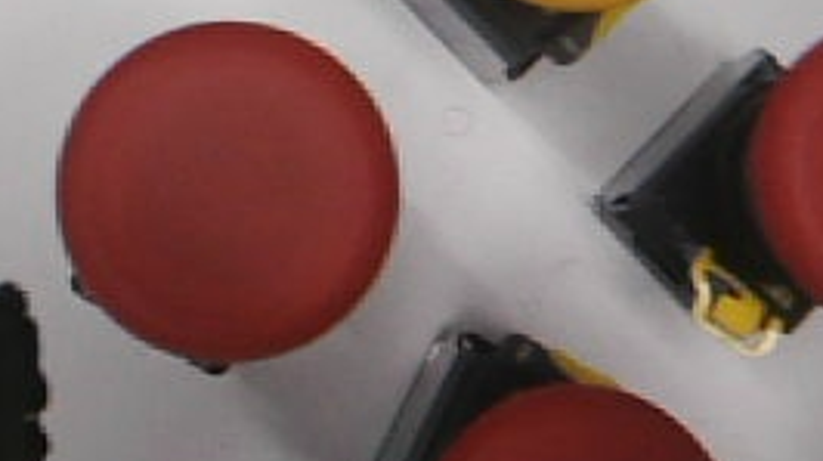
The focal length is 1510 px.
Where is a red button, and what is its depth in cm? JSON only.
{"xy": [230, 171], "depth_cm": 17.0}
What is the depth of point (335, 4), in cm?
25.2
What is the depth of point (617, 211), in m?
0.240
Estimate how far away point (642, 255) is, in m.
0.246
